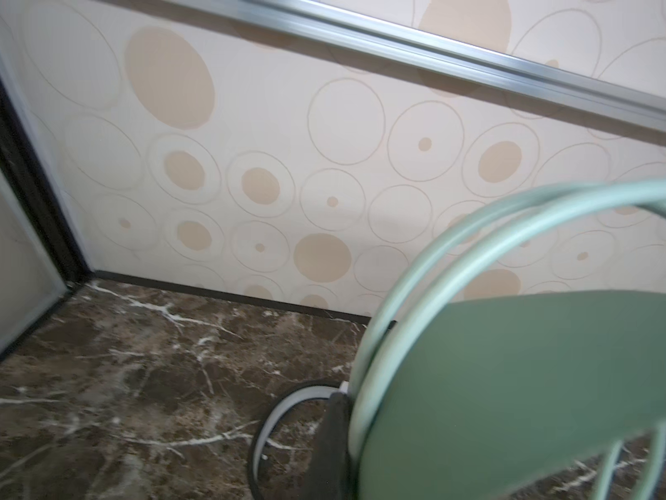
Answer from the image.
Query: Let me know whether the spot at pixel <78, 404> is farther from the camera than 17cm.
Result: yes
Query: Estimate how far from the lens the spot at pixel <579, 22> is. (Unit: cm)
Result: ~28cm
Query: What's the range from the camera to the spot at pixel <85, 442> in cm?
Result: ~35cm
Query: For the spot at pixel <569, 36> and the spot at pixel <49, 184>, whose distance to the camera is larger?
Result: the spot at pixel <49, 184>
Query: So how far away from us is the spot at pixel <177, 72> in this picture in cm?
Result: ~36cm
